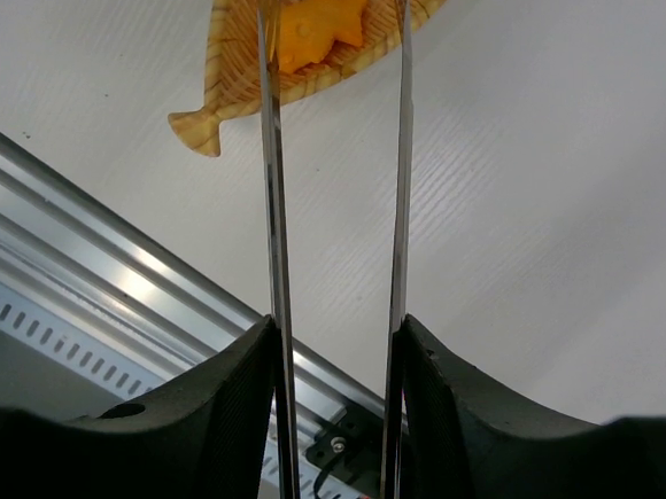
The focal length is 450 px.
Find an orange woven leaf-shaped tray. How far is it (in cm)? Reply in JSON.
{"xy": [231, 61], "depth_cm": 23.4}
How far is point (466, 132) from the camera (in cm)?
28.6
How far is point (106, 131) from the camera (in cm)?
28.6
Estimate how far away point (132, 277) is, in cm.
33.0
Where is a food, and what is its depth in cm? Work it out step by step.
Position in the image: (320, 21)
Edges: (281, 29), (362, 37)
Span in the image = sqrt((362 - 281)**2 + (37 - 29)**2) = 81 px
True span ~ 4.3 cm
Depth = focal length * true span / span in the image = 450 * 4.3 / 81 = 23.9 cm
